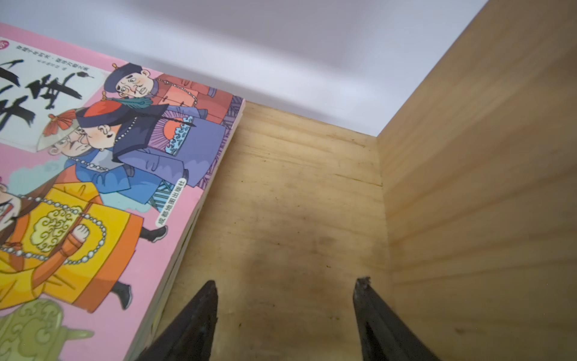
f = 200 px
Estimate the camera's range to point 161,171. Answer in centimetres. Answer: ~13 cm
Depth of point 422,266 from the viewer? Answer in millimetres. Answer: ~115 mm
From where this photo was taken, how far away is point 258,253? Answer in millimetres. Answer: ~129 mm
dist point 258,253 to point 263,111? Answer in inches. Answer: ~5 in
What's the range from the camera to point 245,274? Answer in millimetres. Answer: ~122 mm
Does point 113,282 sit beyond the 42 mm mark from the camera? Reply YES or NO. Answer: YES
